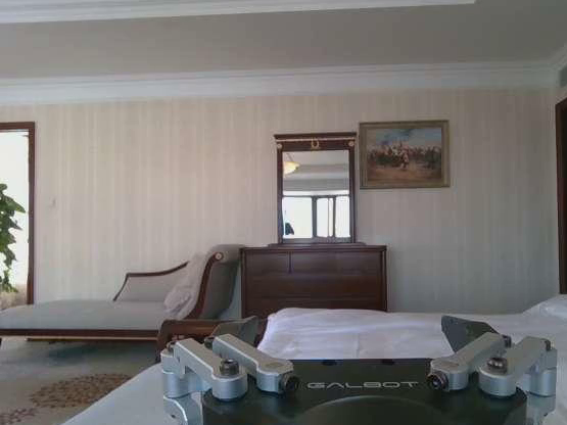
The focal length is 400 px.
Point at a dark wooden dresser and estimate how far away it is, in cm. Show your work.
Location: (282, 275)
Opposite edges: (242, 282), (386, 279)
Size in pixels = sqrt((386 - 242)^2 + (282 - 279)^2) = 144 px
Actual size: about 112.4 cm
Depth = focal length * actual size / size in pixels = 400 * 112.4 / 144 = 312.2 cm
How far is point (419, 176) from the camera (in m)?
3.586
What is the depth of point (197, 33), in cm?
297.1
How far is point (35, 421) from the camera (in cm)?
205.1
